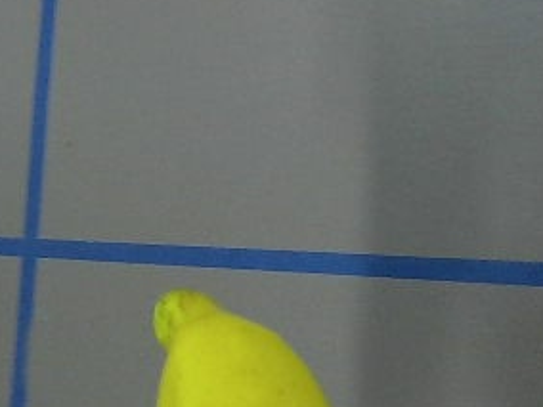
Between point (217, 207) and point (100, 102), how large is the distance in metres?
0.09

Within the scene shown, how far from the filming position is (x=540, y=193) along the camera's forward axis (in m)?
0.39

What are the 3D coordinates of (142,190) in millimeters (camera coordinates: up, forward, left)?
(7, 454, 67)

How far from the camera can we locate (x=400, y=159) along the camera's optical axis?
0.41 meters

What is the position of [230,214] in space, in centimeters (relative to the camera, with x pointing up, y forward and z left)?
(-0.6, 43.6, 2.0)

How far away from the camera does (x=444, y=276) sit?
15.69 inches

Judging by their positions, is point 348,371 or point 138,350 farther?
point 138,350

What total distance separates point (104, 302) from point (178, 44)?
0.14m

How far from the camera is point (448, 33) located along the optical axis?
406mm

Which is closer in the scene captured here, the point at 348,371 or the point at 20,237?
the point at 348,371

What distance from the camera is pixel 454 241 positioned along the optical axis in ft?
1.31

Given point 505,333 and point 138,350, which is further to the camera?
point 138,350

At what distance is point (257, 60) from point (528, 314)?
172 millimetres

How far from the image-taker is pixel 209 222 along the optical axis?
1.442 feet

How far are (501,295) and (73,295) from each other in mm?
215

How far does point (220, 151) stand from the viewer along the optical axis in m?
0.44

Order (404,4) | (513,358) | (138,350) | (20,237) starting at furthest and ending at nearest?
1. (20,237)
2. (138,350)
3. (404,4)
4. (513,358)

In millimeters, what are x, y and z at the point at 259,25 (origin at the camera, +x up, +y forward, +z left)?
(89, 439, 6)

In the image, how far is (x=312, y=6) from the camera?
430 mm

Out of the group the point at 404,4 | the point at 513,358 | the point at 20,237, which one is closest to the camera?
the point at 513,358

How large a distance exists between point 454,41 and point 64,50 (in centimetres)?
21.1

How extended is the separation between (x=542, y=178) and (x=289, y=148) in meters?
0.12

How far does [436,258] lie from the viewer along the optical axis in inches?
15.76
